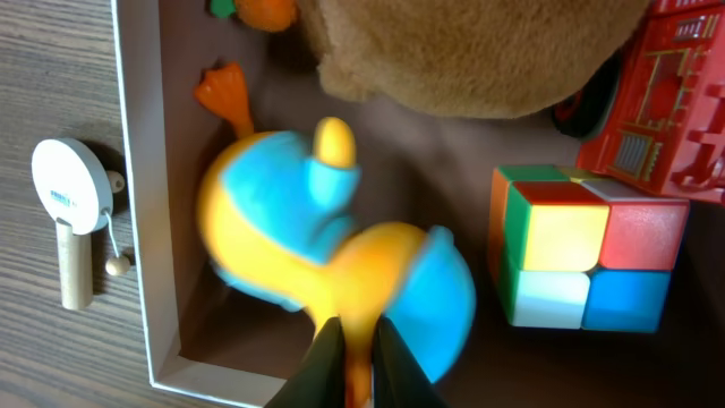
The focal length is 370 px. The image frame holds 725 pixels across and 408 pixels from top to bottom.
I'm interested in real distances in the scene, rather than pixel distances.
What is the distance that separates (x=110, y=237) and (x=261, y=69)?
5.45 inches

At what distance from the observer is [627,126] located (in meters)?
0.11

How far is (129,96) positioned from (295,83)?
3.42 inches

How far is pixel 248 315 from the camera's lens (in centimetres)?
13.9

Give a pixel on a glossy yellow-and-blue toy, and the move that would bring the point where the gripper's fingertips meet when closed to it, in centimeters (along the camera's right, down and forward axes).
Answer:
(329, 249), offset (-0.9, -2.1, 1.2)

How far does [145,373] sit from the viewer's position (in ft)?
0.79

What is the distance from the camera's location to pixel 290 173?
0.11m

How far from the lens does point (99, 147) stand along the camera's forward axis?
0.632ft

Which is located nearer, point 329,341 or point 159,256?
point 329,341

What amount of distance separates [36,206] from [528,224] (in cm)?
25.9

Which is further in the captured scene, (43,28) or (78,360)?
(78,360)

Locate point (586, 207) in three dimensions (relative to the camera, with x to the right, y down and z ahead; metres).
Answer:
(0.070, 0.001, 0.115)

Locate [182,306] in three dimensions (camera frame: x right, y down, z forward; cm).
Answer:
(-5.8, 3.3, 11.8)

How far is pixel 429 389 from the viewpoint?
6.0 centimetres

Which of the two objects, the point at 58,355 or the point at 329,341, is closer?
the point at 329,341

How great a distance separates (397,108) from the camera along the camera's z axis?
0.17 meters

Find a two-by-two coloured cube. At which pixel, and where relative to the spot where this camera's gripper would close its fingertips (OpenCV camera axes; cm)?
(583, 245), offset (7.3, -2.1, 2.4)

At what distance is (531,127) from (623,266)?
0.07m

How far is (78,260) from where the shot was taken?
7.96 inches
